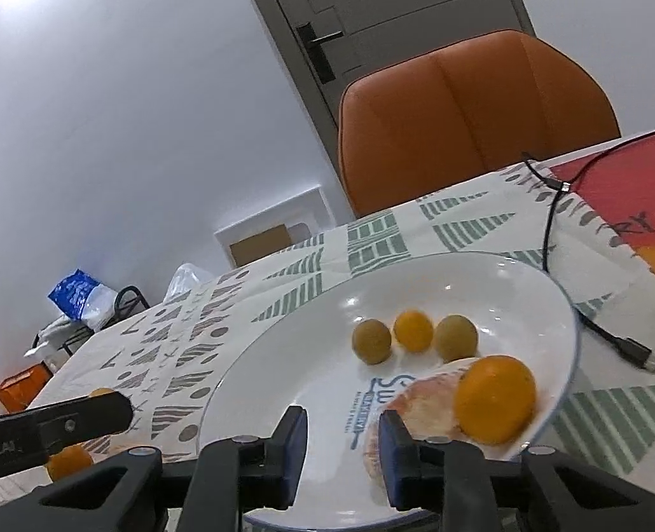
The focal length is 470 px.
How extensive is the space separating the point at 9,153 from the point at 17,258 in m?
0.522

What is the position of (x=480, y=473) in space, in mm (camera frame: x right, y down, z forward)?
(28, 38, 78)

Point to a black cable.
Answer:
(613, 341)

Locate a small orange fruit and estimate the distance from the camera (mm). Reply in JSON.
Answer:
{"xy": [414, 329], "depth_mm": 270}

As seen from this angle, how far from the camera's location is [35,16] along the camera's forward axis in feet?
5.003

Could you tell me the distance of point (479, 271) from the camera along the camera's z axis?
27.4 centimetres

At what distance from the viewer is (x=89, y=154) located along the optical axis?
1769 mm

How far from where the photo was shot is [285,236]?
71.30 inches

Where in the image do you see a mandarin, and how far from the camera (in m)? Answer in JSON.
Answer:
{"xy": [495, 399], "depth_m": 0.178}

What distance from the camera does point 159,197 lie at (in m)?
1.826

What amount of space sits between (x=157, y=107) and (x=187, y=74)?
174 mm

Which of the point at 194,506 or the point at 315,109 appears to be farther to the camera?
the point at 315,109

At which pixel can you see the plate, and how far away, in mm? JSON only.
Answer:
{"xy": [250, 382], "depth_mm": 286}

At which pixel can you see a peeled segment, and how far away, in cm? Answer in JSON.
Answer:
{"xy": [422, 404], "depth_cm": 21.2}

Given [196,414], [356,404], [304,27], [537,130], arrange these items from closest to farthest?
[356,404] < [196,414] < [537,130] < [304,27]

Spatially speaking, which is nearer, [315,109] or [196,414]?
[196,414]

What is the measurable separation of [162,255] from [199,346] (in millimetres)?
1605

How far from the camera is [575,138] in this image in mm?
686

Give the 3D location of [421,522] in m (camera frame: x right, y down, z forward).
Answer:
(0.039, 0.107, 0.177)

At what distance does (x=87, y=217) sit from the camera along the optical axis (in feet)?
6.162

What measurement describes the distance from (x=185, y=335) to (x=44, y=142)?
1783 millimetres

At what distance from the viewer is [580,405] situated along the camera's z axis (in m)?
0.193
